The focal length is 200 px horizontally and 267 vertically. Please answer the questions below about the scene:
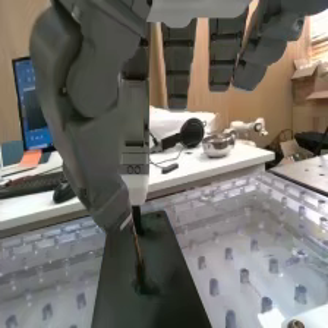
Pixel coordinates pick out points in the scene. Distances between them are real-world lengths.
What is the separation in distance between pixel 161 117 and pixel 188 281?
869 mm

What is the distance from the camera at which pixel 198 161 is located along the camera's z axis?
0.696 metres

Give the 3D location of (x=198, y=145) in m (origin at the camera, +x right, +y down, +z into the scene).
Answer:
(0.148, -0.061, 0.921)

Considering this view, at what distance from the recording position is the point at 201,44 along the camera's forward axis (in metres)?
2.408

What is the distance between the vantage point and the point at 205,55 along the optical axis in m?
2.433

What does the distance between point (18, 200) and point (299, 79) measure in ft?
10.744

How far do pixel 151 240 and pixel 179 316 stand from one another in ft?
0.250

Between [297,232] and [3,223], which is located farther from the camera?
[3,223]

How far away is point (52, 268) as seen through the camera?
0.639 feet

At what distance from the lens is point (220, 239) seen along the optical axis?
192 millimetres

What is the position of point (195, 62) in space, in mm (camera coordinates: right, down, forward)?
(353, -917, 2410)

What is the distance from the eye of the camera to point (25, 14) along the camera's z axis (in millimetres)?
2162

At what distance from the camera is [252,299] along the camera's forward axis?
13.1cm

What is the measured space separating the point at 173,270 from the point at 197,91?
2.442 meters

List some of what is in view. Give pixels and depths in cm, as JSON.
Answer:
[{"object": "shiny metal bowl", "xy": [217, 145], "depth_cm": 68.9}, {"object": "cardboard box", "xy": [311, 87], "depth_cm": 261.0}, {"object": "dark socket", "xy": [145, 287], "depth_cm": 14.0}]

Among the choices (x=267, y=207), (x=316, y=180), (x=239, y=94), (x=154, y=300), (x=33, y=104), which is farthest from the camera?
(x=239, y=94)

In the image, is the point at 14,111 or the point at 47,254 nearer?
the point at 47,254

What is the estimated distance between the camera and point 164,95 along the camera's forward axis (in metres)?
2.345
